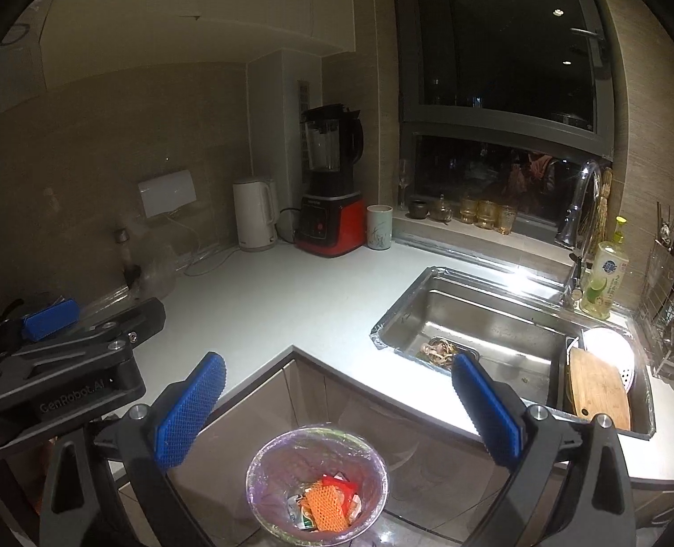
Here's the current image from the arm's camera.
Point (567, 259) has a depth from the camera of 25 inches.
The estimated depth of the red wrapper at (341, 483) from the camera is 20 inches.
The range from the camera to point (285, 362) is 22 inches.
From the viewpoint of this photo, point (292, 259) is 35 inches away.
